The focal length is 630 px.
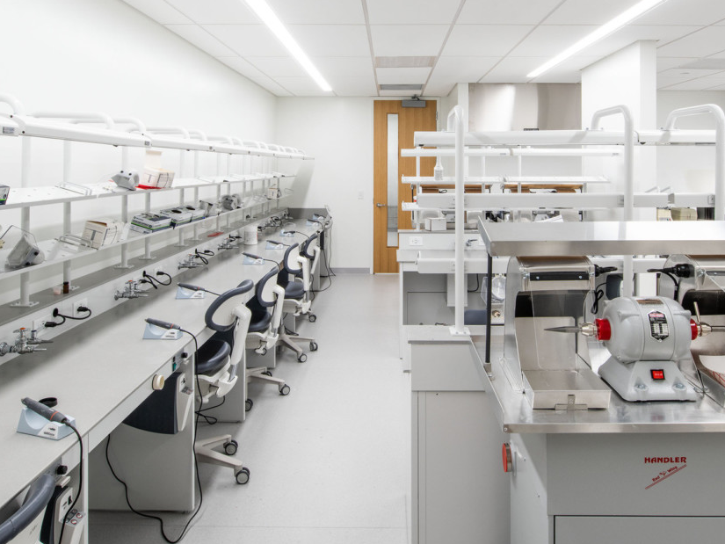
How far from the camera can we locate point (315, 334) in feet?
17.0

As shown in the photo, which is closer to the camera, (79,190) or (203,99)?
(79,190)

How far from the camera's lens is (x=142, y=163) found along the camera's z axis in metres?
3.94

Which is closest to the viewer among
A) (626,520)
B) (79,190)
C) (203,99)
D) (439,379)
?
(626,520)

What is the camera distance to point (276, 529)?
2.32m

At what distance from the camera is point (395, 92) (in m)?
7.75

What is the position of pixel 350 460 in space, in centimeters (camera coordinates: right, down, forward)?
(-5, 86, 287)

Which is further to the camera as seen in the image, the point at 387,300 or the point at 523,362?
the point at 387,300

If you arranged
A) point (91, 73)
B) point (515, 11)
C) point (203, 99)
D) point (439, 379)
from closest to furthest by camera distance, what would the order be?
point (439, 379) < point (91, 73) < point (515, 11) < point (203, 99)

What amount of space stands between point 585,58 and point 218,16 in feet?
10.4

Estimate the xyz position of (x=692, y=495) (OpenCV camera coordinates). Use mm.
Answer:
(736, 498, 1374)

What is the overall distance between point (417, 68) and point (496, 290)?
3319mm

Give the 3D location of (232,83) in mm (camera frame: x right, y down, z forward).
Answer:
(-1219, -1783, 5994)

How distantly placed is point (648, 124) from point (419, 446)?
3.89 meters

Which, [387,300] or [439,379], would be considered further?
[387,300]

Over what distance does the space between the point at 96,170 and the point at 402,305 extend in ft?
7.15

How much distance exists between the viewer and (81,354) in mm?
2275

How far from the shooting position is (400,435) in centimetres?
314

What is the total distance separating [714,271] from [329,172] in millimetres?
6987

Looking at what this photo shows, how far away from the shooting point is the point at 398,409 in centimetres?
348

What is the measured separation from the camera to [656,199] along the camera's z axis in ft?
6.19

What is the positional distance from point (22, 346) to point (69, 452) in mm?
912

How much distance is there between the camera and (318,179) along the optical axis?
8250 mm
